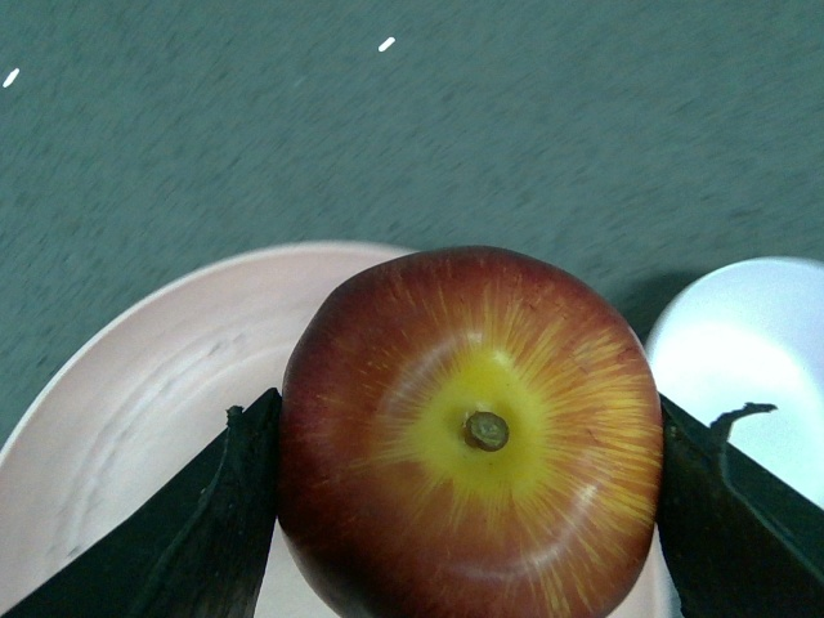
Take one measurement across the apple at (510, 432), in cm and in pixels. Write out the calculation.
Actual size ≈ 6.4 cm
Opposite edges: (281, 432), (661, 432)
Apparent size = 661 − 281 = 380 px
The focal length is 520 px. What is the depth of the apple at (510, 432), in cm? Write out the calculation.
Depth = focal length × actual size / apparent size = 520 × 6.4 / 380 = 8.8 cm
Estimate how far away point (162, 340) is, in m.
0.184
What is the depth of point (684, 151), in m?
0.251
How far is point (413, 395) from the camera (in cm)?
8.2
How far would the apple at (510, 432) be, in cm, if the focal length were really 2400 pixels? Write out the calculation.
Depth = focal length × actual size / apparent size = 2400 × 6.4 / 380 = 40.4 cm
